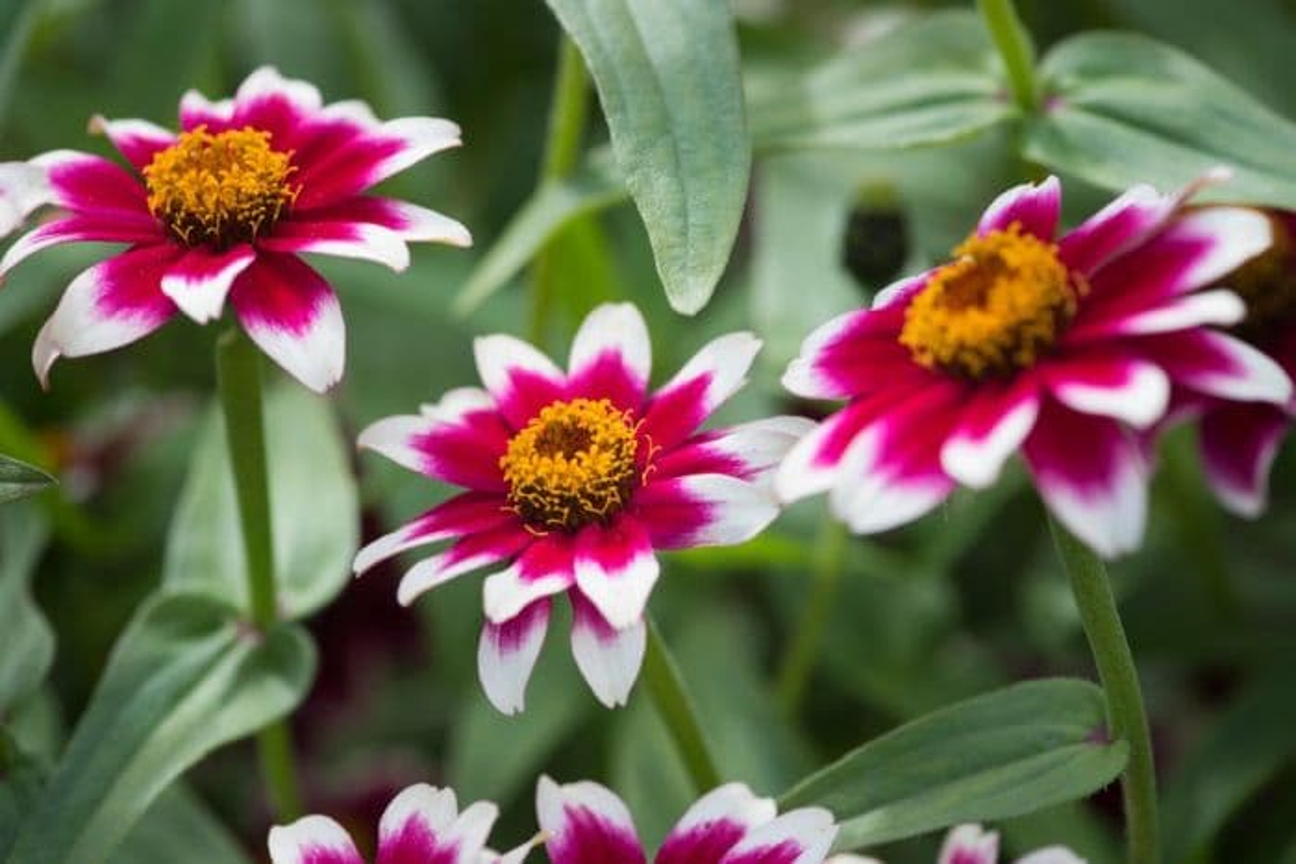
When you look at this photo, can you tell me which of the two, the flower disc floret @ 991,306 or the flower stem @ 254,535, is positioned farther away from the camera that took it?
Looks like the flower stem.
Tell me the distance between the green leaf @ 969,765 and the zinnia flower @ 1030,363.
I'd say 0.048 meters.
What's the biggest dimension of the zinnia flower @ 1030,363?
Estimated 0.047 meters.
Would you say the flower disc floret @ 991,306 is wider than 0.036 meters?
no
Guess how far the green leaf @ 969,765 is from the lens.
The green leaf @ 969,765 sits about 0.296 meters away.
